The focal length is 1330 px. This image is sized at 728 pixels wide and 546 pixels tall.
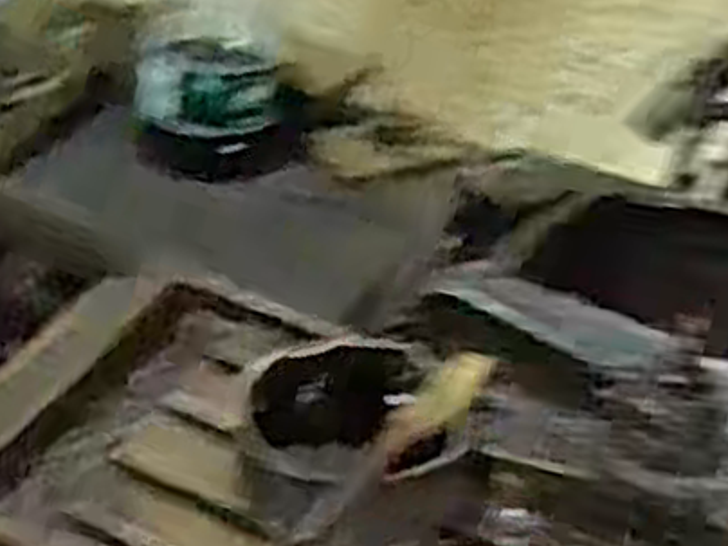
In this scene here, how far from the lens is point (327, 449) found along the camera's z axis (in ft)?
2.221

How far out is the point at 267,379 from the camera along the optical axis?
67.1cm

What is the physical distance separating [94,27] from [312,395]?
120.1 cm

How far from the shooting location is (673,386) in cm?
65.6

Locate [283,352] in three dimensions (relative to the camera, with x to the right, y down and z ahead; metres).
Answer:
(-0.041, 0.041, 0.679)

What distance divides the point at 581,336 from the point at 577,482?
162mm

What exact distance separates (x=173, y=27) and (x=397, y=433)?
3.432 feet

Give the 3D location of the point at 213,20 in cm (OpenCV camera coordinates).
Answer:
(-18.0, -30.0, 158.5)

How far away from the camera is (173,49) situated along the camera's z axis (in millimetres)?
1598

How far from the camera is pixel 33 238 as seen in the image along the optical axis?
180.0 cm

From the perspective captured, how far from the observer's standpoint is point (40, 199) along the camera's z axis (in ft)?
5.883

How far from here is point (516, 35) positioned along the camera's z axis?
176.9 cm

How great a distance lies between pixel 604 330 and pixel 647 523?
18.3cm

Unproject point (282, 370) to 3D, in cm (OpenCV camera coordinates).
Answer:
(-4.2, 4.9, 67.5)

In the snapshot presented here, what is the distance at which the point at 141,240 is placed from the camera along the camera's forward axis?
178.6 cm

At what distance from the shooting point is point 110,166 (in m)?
1.788

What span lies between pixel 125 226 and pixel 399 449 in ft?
3.993

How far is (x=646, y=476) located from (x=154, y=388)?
0.270 meters
